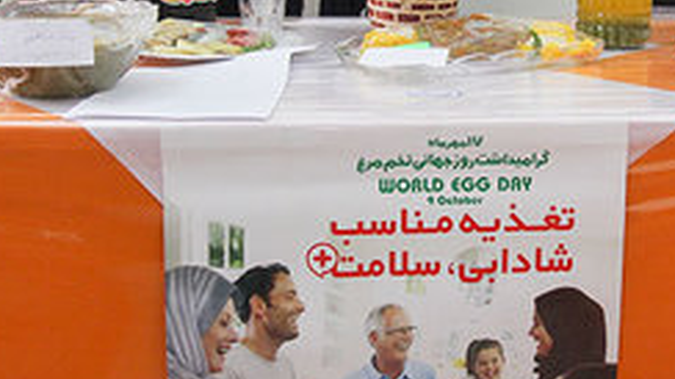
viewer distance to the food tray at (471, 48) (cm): 162
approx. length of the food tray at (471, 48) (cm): 41
